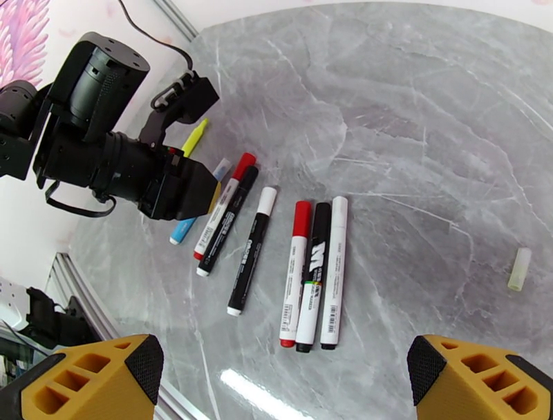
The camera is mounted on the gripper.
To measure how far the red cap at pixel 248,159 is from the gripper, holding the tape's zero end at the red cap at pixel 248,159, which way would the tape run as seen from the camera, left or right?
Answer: right
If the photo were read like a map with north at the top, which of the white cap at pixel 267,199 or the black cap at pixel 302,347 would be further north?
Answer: the white cap
